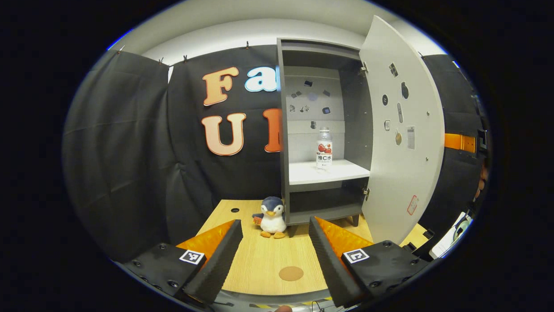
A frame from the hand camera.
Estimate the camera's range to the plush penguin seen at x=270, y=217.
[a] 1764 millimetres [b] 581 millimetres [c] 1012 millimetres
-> [b]
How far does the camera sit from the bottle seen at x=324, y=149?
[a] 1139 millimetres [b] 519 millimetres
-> [b]
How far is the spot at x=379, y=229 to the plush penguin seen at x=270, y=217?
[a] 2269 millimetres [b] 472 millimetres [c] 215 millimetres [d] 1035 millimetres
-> [b]
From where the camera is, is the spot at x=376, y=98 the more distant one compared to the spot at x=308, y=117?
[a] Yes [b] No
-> [b]
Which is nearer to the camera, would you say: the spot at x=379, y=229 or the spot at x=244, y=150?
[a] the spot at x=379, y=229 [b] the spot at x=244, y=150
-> [a]
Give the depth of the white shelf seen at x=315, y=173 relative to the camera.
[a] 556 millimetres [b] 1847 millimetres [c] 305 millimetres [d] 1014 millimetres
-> [a]
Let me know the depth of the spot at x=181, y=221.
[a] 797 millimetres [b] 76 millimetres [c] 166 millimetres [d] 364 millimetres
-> [a]
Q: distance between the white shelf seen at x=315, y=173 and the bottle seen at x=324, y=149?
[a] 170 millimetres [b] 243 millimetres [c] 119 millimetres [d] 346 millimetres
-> [c]
